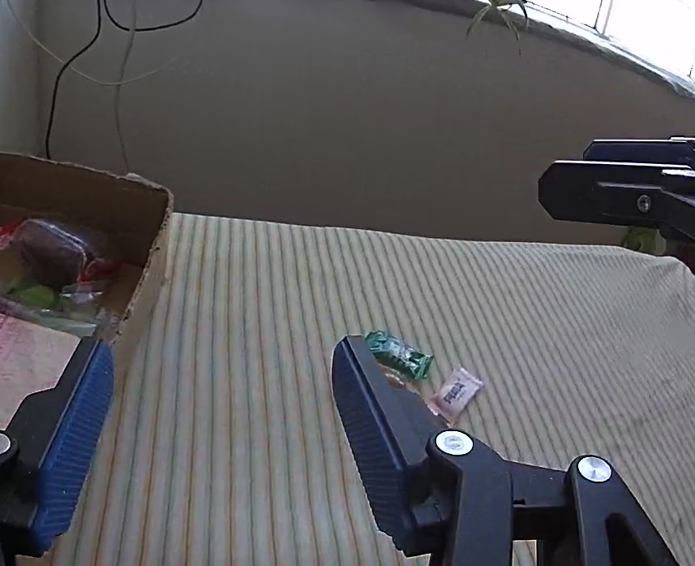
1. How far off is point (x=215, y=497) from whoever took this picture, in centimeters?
20.9
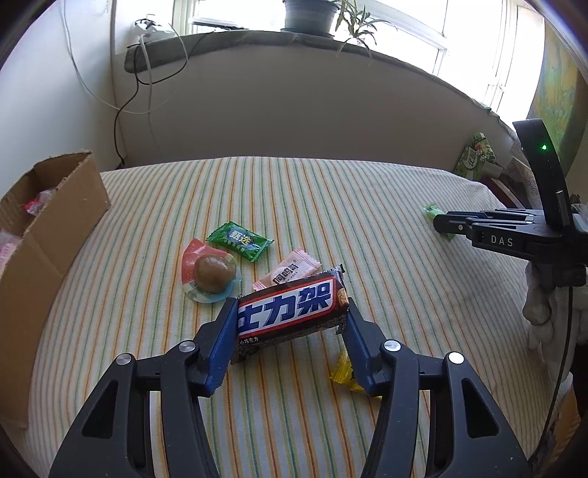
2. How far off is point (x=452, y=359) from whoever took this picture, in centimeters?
6.1
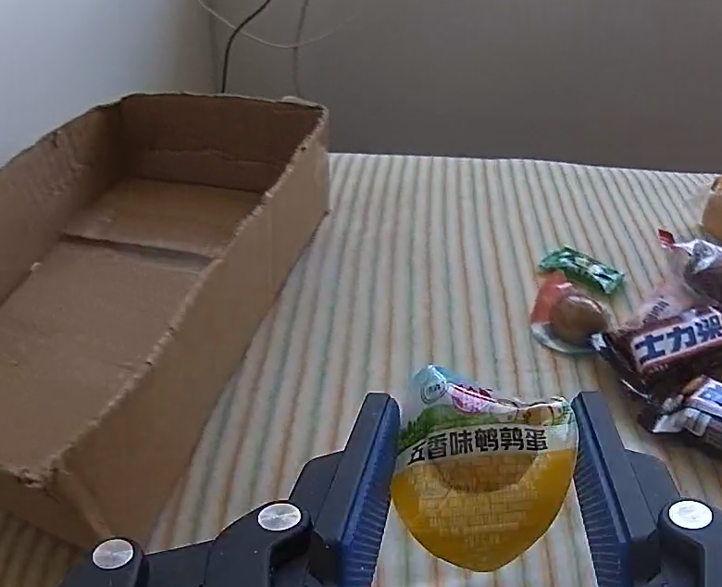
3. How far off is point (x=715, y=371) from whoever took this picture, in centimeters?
22.1
